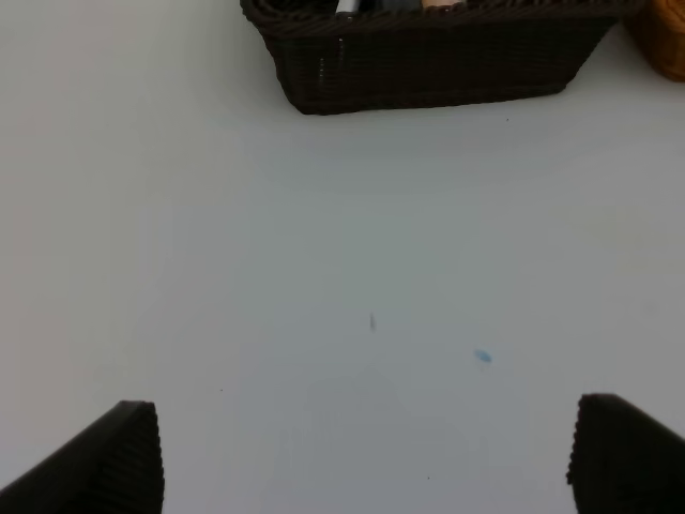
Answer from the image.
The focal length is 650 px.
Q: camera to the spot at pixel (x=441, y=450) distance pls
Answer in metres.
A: I'd say 0.372 metres.
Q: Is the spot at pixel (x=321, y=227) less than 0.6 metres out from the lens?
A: yes
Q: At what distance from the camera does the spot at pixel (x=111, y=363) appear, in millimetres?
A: Approximately 397 millimetres.
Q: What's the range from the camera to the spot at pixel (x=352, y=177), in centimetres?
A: Around 49.5 centimetres.
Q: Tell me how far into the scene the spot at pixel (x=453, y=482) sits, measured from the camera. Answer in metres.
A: Close to 0.362 metres.
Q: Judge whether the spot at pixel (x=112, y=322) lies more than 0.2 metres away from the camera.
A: yes
